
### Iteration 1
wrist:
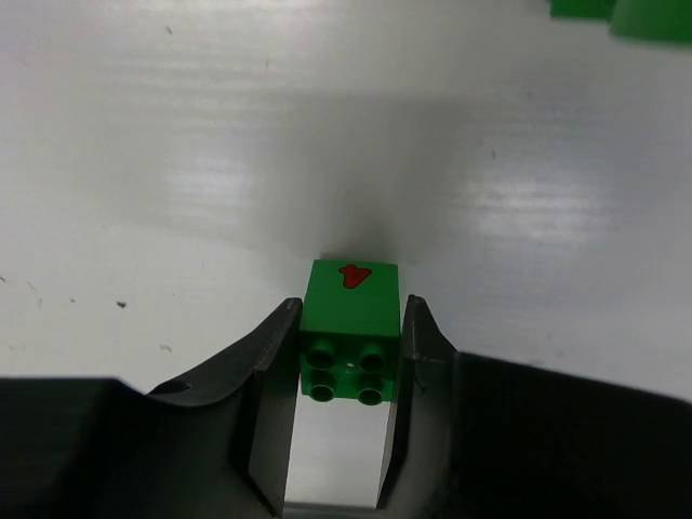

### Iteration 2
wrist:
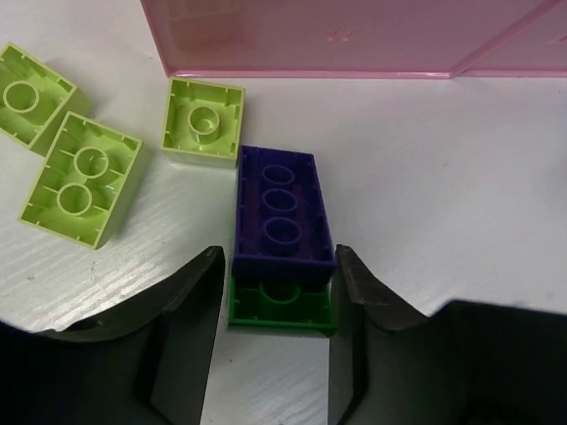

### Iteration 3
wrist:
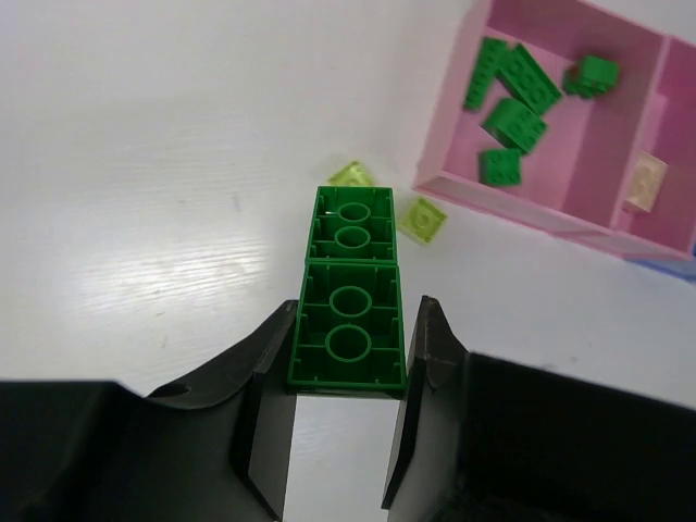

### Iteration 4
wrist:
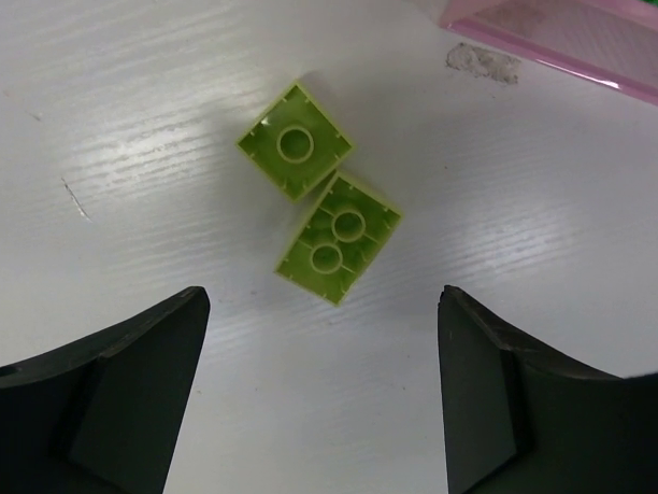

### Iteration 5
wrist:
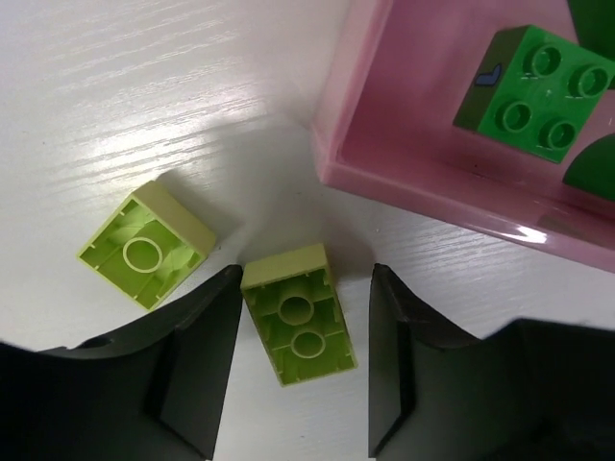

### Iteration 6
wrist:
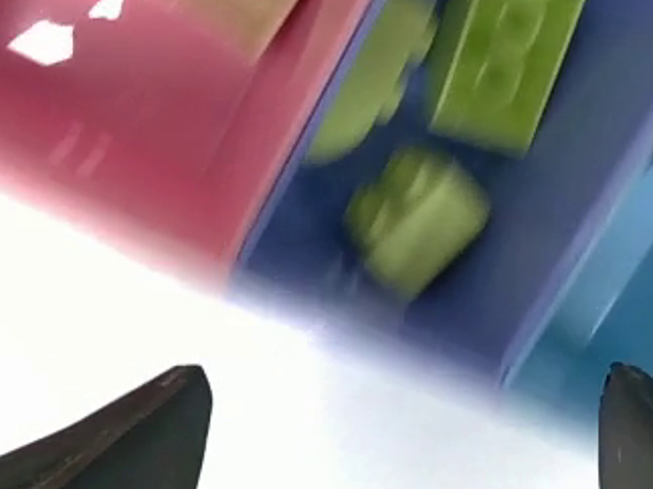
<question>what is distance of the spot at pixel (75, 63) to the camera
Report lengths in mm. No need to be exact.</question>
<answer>Estimated at 223 mm.</answer>
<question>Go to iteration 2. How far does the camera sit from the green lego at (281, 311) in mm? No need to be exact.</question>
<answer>Approximately 117 mm.</answer>
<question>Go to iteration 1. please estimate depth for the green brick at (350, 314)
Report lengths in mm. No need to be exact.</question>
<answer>Roughly 137 mm from the viewpoint.</answer>
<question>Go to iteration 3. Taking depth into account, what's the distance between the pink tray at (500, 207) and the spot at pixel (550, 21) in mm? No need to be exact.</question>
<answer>My estimate is 162 mm.</answer>
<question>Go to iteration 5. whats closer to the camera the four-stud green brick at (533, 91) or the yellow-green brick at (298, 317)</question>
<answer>Pretty sure it's the four-stud green brick.</answer>
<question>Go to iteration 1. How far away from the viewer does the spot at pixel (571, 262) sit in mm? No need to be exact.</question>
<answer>The depth is 160 mm.</answer>
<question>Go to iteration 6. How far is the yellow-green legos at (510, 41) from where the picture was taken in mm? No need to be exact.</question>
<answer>That's 218 mm.</answer>
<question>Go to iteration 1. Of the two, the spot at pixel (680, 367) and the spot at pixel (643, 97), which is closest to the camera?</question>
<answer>The spot at pixel (643, 97), it seems.</answer>
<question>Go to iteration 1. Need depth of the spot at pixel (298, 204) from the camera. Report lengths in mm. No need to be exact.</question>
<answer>Somewhere near 152 mm.</answer>
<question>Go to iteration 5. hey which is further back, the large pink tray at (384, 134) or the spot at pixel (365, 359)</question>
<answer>It's the spot at pixel (365, 359).</answer>
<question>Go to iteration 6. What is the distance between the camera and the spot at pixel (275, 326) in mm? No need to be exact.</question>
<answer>Looks like 260 mm.</answer>
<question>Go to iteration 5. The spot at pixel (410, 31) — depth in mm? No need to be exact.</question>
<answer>Around 122 mm.</answer>
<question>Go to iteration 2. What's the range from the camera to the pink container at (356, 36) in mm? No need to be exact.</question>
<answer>About 159 mm from the camera.</answer>
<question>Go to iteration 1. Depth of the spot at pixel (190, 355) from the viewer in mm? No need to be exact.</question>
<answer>It's roughly 199 mm from the lens.</answer>
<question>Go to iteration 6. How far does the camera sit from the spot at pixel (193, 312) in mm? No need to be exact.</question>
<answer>About 253 mm.</answer>
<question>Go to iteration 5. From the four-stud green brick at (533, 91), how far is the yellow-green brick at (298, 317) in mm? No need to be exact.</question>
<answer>approx 104 mm</answer>
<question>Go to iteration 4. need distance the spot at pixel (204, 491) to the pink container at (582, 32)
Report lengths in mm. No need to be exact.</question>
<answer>Just about 289 mm.</answer>
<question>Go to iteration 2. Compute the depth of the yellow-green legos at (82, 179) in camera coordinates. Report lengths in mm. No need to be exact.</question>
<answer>Roughly 157 mm from the viewpoint.</answer>
